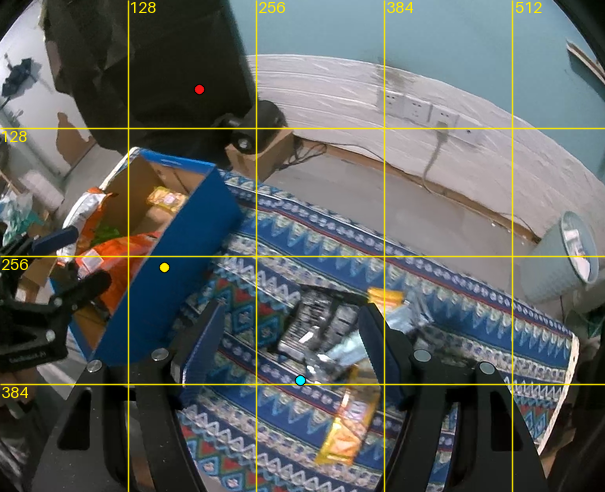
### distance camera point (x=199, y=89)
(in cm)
62.2 cm

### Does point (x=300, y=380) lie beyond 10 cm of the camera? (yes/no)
Yes

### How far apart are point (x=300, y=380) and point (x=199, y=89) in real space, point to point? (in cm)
83.9 cm

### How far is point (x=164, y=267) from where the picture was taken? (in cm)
25.9 cm

